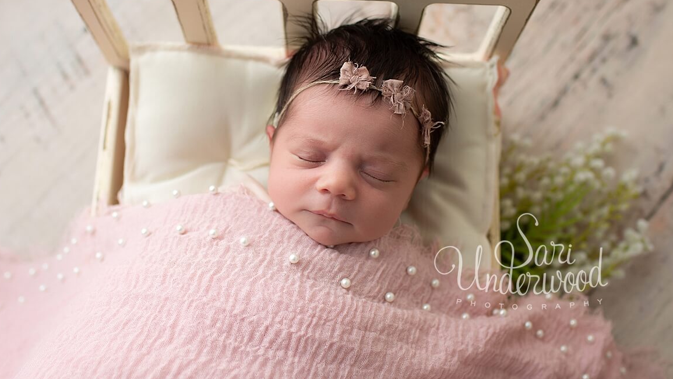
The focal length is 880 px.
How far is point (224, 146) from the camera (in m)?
0.583
